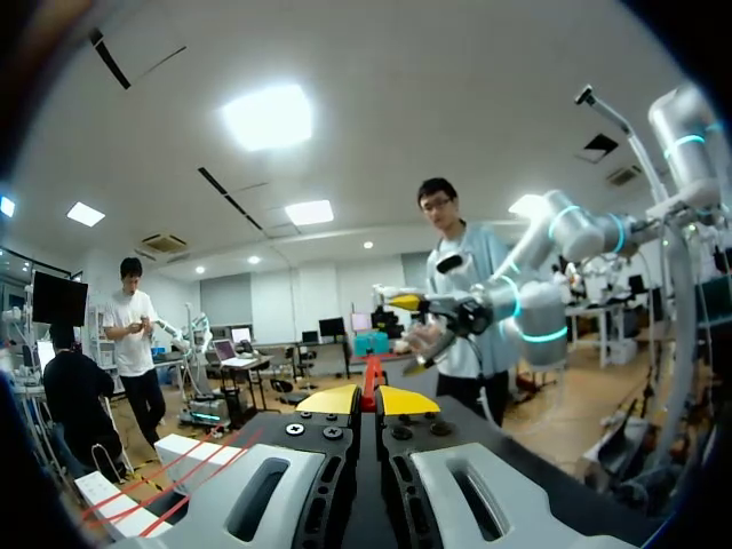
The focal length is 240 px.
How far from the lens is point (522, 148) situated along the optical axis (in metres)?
2.021

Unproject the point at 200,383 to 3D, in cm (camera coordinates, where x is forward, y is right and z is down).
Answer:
(214.1, -199.8, 118.3)

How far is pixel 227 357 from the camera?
2.150 m

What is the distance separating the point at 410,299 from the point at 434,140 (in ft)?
7.164

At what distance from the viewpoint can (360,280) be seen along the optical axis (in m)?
4.738

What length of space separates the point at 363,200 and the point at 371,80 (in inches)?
74.11

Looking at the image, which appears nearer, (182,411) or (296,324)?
(182,411)

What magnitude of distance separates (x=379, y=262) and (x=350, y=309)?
1082 mm

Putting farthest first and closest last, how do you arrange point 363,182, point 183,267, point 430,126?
point 183,267 > point 363,182 > point 430,126

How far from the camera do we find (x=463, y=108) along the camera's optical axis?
154.4 centimetres

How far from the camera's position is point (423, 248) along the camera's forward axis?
490.6 cm

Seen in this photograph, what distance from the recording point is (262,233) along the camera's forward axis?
358.3 centimetres

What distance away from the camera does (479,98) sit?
1.411m

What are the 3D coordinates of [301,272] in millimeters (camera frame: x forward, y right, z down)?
(4764, -1413, -202)

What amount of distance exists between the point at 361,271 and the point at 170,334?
3554 mm

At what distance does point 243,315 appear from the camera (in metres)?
4.660

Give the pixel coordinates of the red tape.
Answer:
(371, 383)

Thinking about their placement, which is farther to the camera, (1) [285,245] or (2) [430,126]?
(1) [285,245]
